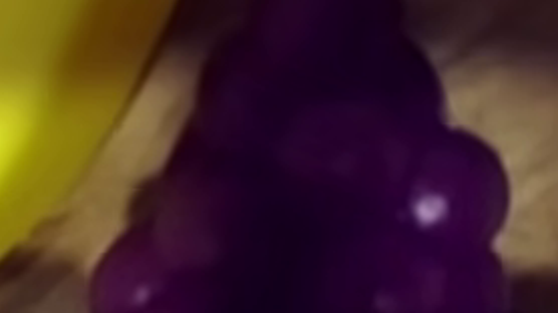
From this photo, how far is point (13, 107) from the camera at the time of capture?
0.095 metres

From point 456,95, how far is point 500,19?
1.5cm

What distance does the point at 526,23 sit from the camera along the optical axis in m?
0.116

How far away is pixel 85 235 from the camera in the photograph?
0.143m

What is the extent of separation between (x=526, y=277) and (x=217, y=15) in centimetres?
7.1

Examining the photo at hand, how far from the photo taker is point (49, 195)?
10.9 centimetres

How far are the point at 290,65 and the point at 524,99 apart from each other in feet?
0.138

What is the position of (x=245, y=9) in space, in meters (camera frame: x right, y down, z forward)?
(-0.005, -0.024, 0.123)

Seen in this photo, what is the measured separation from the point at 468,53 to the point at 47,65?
0.065m

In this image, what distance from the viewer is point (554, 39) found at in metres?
0.116

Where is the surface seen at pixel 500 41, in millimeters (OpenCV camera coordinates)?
(35, -18, 118)

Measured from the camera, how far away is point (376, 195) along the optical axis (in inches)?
3.91

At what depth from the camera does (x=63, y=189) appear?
110 mm

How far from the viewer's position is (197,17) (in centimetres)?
12.5

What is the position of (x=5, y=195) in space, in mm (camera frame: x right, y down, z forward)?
(-38, 5, 102)

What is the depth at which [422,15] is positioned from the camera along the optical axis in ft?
0.390
